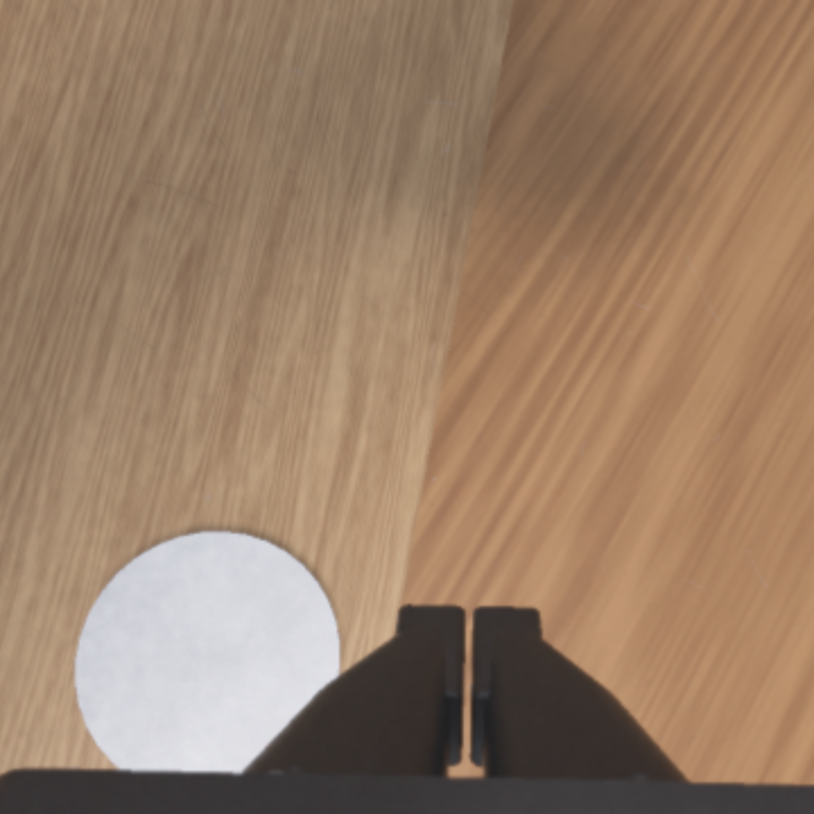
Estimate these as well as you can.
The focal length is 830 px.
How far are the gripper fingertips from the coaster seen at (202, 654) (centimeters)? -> Approximately 20.2cm.
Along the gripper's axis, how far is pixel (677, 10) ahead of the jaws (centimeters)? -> Roughly 31.5cm.
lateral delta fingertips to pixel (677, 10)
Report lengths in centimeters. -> It's 9.2cm to the right.
